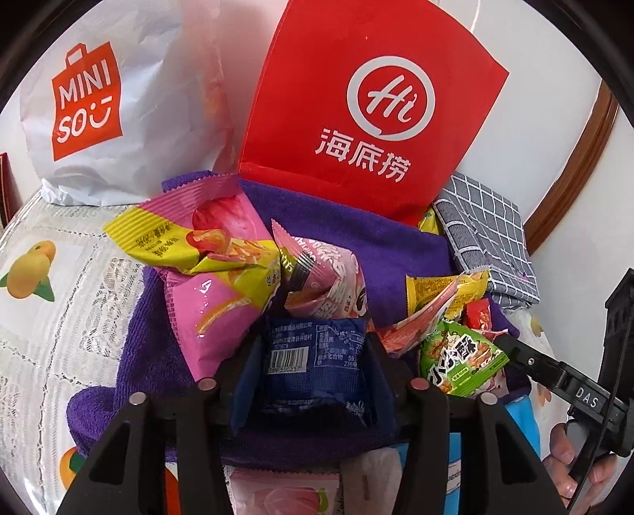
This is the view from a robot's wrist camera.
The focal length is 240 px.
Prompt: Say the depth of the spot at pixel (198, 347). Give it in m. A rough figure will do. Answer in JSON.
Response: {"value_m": 0.09}

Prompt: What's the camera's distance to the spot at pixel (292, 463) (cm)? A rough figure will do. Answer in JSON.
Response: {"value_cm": 8}

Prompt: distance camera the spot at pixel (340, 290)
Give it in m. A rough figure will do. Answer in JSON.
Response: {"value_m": 0.12}

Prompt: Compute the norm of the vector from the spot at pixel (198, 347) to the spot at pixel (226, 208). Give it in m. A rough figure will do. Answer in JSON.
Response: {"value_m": 0.08}

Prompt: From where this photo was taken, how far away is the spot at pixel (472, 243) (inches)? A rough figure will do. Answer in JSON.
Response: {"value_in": 10}

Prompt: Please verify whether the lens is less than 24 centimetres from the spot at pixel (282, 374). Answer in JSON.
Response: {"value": true}

